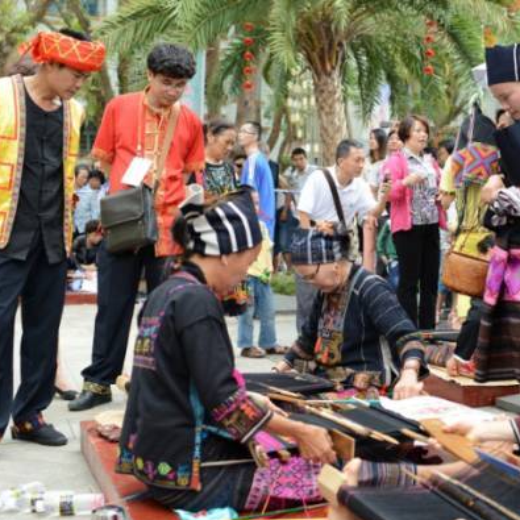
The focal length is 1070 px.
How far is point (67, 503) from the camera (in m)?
4.16
